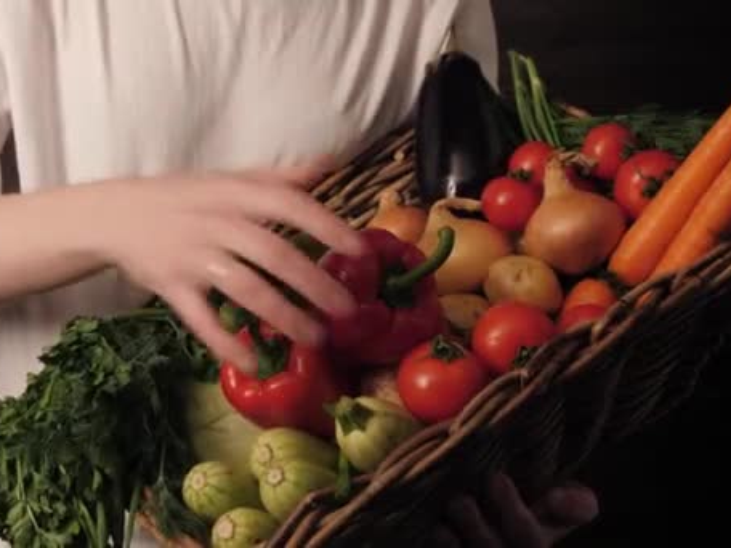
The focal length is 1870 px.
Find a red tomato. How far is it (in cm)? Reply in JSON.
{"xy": [440, 380], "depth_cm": 141.2}
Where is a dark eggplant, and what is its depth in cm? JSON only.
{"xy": [460, 130], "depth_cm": 168.2}
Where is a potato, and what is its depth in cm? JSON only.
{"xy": [523, 282], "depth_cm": 159.1}
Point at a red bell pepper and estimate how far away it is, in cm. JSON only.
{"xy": [387, 298], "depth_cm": 145.8}
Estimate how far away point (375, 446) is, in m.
1.371
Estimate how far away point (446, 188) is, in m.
1.710
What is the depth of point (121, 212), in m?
1.323
